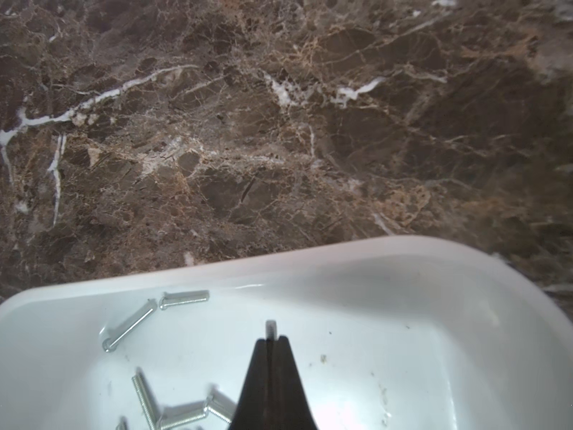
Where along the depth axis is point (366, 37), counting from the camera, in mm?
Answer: 160 millimeters
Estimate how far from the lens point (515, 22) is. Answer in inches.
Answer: 5.8 inches
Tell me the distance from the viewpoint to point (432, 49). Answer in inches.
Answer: 6.0 inches
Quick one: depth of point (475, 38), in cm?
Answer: 15.1 centimeters
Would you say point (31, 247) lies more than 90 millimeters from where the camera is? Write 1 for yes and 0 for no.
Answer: 1
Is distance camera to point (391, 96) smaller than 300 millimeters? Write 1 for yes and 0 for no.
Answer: 1
